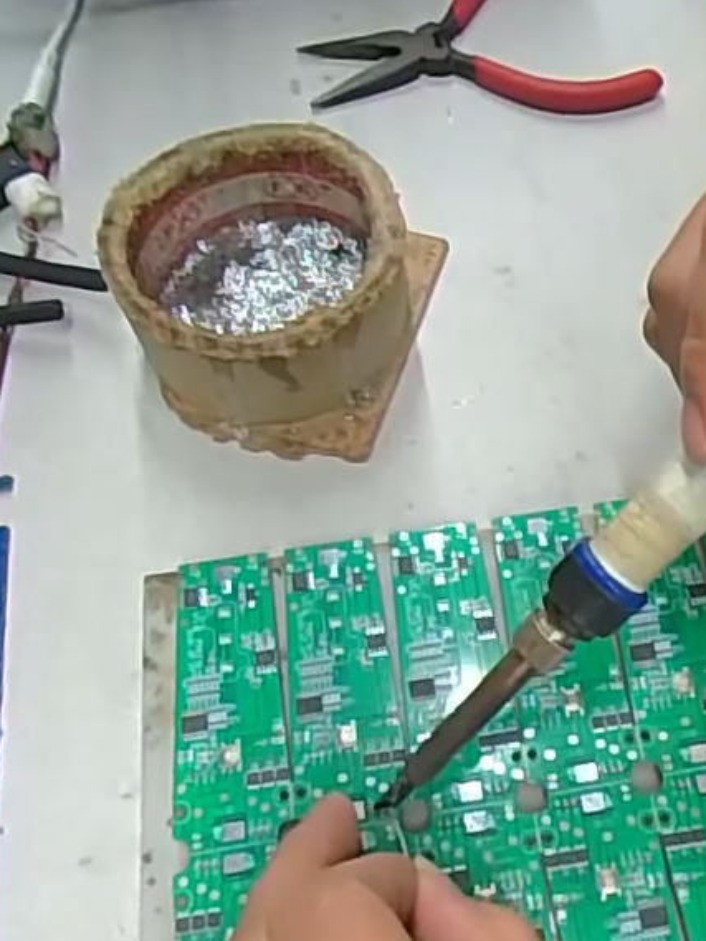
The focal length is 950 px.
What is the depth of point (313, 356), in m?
0.265
